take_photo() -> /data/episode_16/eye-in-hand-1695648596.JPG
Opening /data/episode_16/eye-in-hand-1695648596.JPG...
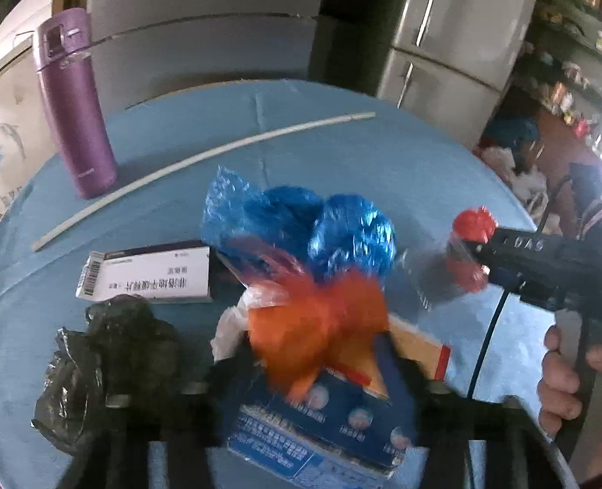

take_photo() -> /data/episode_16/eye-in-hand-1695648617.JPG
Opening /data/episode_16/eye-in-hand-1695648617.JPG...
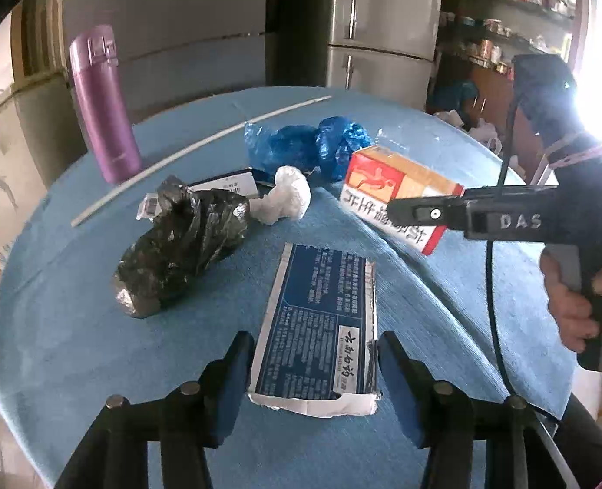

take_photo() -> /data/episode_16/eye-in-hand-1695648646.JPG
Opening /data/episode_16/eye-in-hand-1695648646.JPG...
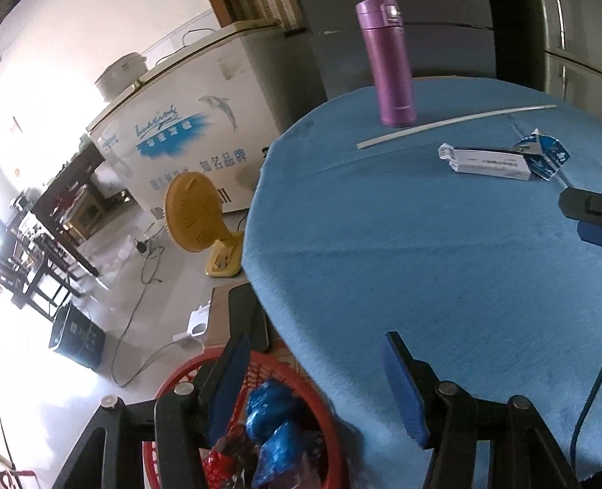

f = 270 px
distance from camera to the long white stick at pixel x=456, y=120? 0.360 metres
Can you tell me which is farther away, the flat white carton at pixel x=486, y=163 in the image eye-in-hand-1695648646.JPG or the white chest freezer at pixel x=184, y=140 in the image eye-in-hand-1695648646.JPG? the white chest freezer
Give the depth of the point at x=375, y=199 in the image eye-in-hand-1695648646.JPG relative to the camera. 0.284 metres
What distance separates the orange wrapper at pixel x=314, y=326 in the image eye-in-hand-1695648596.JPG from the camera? 0.114 metres
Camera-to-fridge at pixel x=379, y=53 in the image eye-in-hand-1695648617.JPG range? 0.756 metres
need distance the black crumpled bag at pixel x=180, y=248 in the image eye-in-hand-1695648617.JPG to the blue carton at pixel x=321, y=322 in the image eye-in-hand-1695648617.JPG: 0.094 metres
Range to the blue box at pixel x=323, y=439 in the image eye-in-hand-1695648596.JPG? 0.094 metres
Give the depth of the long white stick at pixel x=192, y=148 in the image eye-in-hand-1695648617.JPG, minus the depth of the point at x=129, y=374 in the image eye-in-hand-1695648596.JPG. 0.245 metres
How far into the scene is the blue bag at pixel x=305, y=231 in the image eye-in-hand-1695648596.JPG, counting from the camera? 0.172 metres
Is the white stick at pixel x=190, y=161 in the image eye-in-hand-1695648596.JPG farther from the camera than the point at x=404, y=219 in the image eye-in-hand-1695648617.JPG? yes
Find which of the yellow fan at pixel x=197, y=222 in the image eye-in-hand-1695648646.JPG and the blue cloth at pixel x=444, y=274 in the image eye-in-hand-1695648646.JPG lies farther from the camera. the yellow fan
